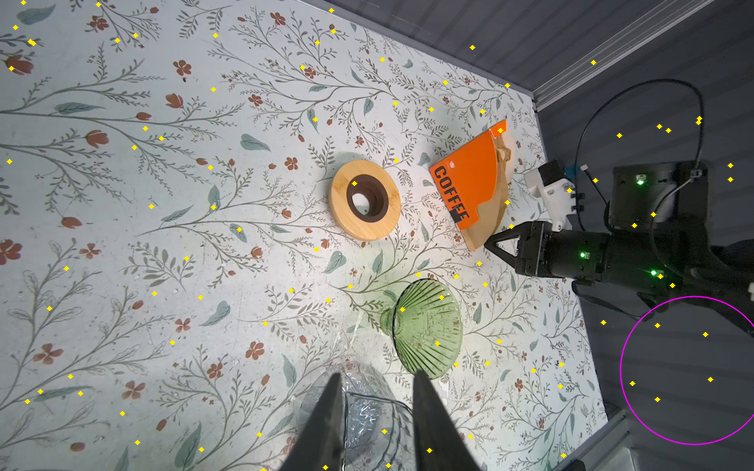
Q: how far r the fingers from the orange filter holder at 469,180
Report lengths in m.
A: 0.35 metres
